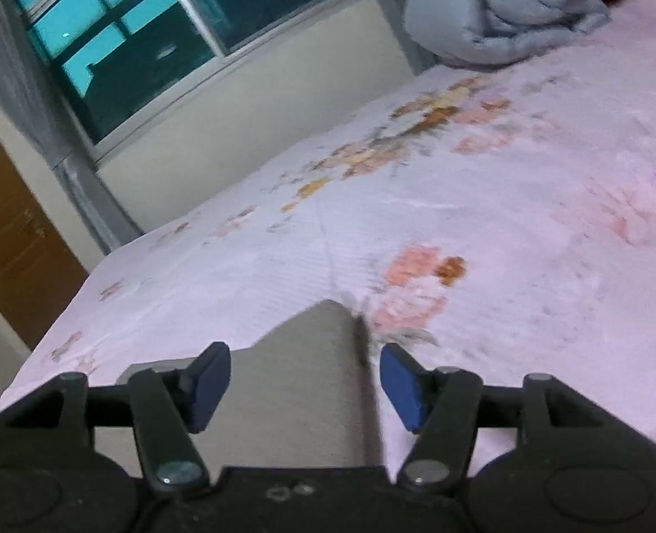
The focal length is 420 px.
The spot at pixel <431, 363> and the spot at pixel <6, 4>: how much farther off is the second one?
Depth difference is 99.1 cm.
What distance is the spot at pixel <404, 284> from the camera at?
I'd say 35.8 cm.
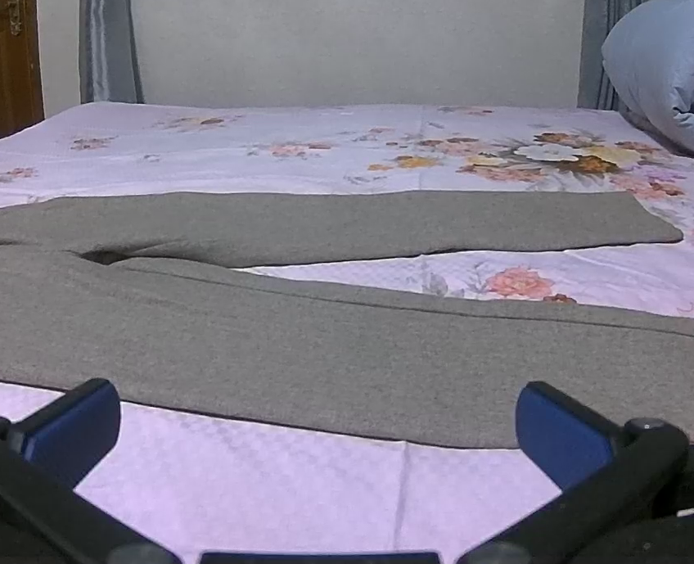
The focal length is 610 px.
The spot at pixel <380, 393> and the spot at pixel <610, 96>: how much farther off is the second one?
Depth difference is 135.5 cm.
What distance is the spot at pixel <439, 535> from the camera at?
I'd say 25.8 cm.
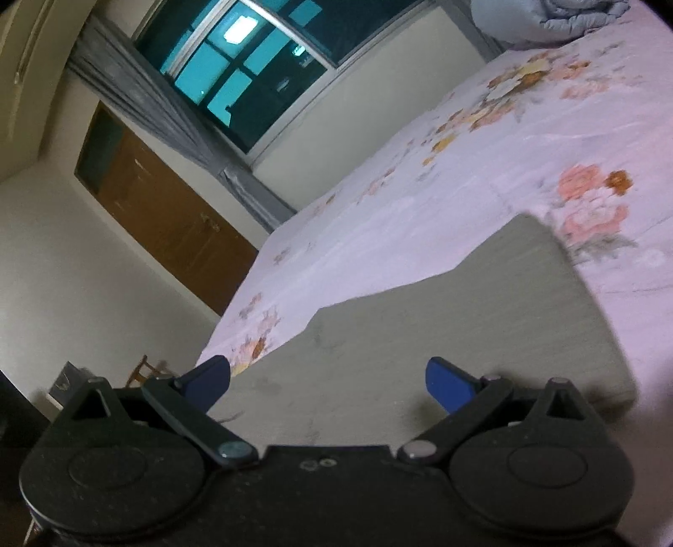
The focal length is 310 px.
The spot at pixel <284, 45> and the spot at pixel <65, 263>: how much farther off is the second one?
Depth difference is 37.5 cm.
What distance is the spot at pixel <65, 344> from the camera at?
I'd say 156.2 cm.
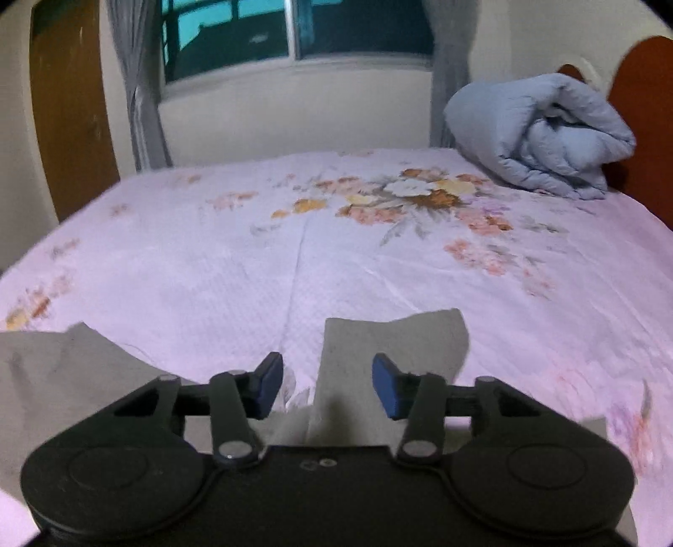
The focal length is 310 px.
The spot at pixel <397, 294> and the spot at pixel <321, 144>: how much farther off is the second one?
Depth difference is 117.3 cm.
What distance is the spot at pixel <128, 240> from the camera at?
I'd say 57.2 cm.
